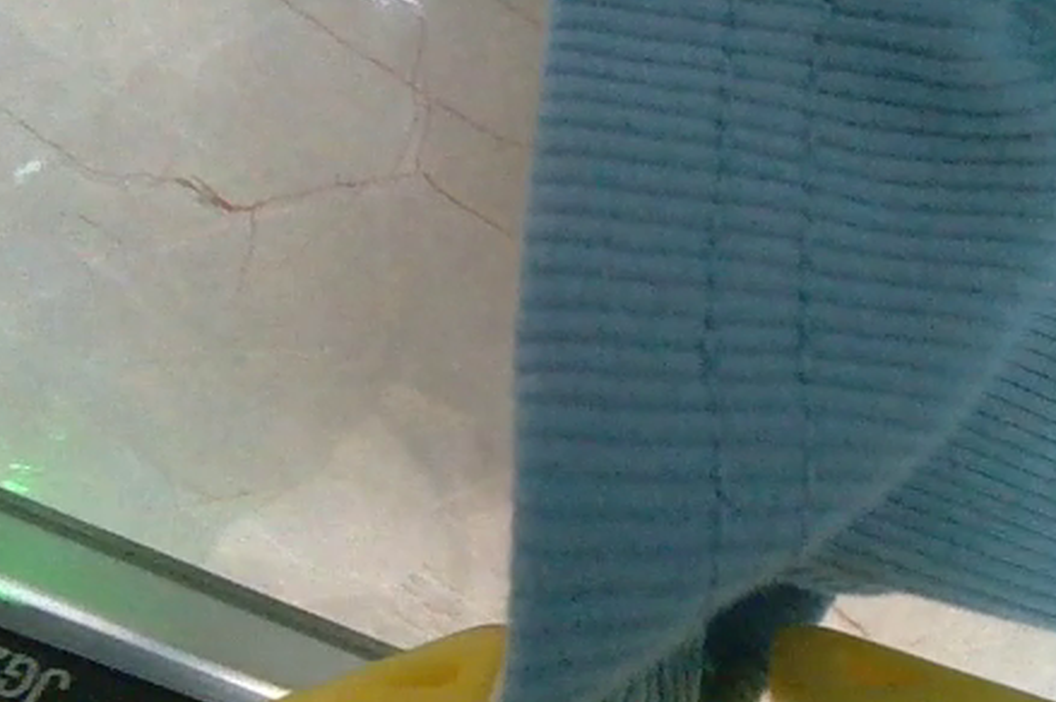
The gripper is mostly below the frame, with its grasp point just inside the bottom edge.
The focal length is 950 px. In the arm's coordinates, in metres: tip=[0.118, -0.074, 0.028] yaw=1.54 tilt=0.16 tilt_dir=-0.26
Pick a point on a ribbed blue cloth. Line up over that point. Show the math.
Ribbed blue cloth: at (977, 231)
Where the gripper would land: (648, 675)
Gap right in the image: about 0.024 m
Gap up in the image: about 0.049 m
Image right, in the arm's axes = (cos(yaw), sin(yaw)) = (cos(1.54), sin(1.54)) = (0.031, 1.000)
Image up, in the arm's axes = (-sin(yaw), cos(yaw)) = (-1.000, 0.031)
Move = gap right * image right + gap up * image up = 0.024 * (0.031, 1.000) + 0.049 * (-1.000, 0.031) = (-0.048, 0.026) m
Goal = tip + move = (0.118, -0.074) + (-0.048, 0.026) = (0.070, -0.048) m
Length of the move = sqrt((-0.048)^2 + 0.026^2) = 0.055 m
Lined up before moving (within 0.02 m)? 0.055 >= 0.02, so no
